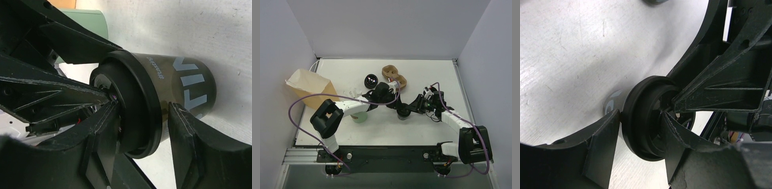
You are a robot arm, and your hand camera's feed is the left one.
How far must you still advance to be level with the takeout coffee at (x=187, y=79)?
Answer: 20 mm
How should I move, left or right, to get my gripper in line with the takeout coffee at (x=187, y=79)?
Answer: right
